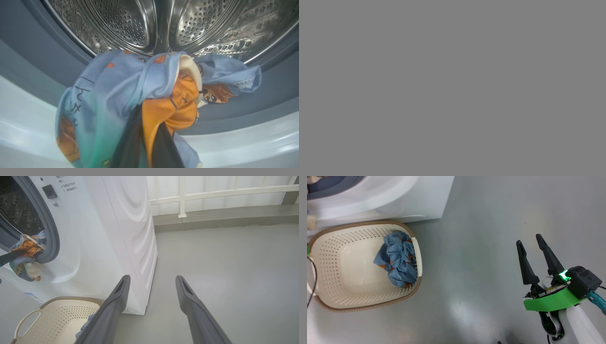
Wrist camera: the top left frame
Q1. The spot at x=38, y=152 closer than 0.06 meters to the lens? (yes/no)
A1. No

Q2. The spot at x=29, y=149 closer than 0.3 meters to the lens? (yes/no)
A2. Yes

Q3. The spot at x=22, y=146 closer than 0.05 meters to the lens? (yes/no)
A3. No

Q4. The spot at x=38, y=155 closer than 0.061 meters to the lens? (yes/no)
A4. No

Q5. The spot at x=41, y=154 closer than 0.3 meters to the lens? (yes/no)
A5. Yes

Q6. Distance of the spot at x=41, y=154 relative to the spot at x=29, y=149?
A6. 1.5 centimeters

